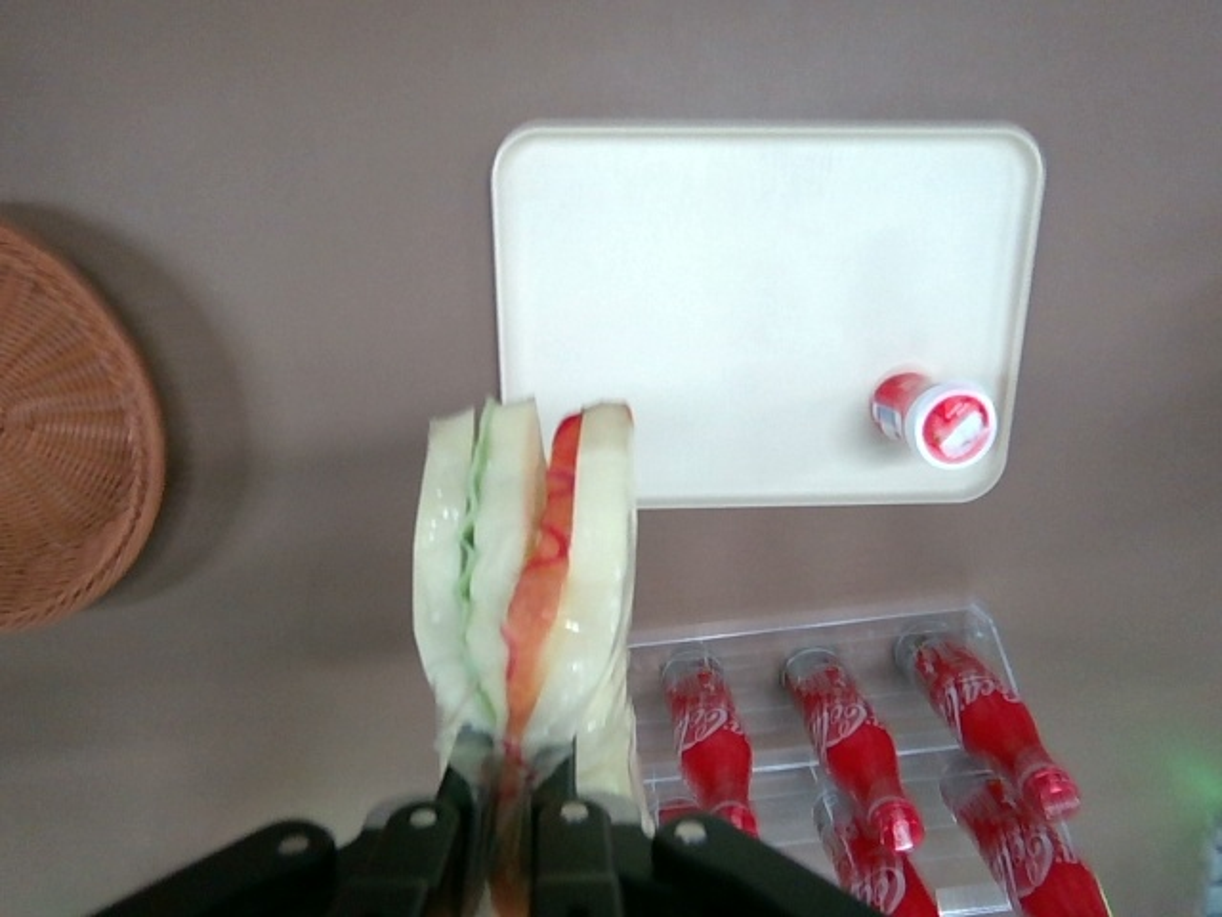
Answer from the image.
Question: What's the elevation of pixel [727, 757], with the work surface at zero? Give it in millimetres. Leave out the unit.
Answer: 124

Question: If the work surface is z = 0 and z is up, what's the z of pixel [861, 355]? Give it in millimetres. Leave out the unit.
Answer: 0

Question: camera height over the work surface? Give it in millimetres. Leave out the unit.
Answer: 543

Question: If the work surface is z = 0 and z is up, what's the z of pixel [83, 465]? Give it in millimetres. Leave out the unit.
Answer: 17

